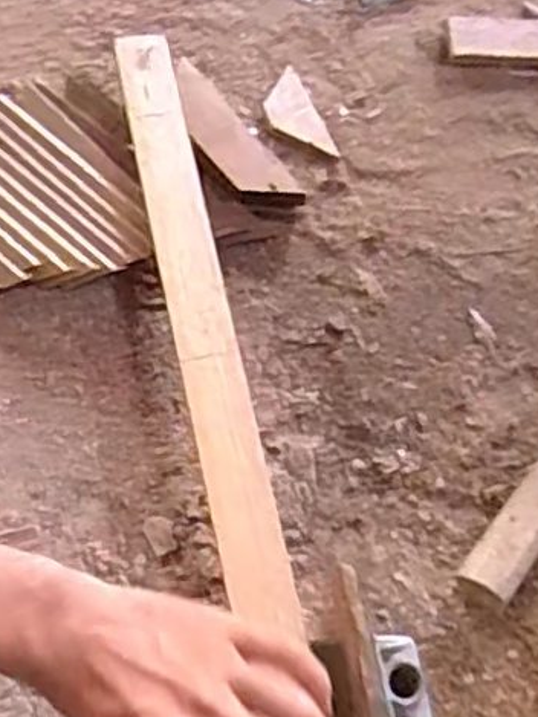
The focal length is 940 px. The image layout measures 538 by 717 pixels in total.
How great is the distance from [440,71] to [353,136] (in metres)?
0.09

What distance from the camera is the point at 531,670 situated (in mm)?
529

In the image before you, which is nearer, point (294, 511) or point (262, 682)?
point (262, 682)

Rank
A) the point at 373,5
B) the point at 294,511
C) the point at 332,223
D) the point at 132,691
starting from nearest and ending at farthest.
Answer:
the point at 132,691, the point at 294,511, the point at 332,223, the point at 373,5

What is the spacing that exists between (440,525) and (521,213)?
0.23 meters

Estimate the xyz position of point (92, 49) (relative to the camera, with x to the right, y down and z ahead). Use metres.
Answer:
(-0.130, -0.227, 0.686)

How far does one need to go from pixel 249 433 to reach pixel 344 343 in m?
0.11

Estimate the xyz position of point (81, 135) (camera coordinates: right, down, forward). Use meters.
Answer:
(-0.130, -0.154, 0.645)

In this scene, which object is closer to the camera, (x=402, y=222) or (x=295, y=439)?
(x=295, y=439)

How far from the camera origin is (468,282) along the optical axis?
0.63 metres

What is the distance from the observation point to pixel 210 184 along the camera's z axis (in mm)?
616

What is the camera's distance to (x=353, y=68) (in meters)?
0.69

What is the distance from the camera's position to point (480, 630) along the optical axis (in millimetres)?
535

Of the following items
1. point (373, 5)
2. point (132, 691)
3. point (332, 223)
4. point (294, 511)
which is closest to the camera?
point (132, 691)

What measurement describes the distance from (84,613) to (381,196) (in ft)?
1.18

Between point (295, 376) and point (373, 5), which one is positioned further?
point (373, 5)

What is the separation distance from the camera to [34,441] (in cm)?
55.9

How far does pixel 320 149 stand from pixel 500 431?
23.0cm

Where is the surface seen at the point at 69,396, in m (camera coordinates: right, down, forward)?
(-0.122, 0.023, 0.572)

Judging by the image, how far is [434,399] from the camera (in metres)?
0.59

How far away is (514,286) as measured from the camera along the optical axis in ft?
2.08

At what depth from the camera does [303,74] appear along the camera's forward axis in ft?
2.25

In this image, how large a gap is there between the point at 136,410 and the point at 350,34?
338 millimetres
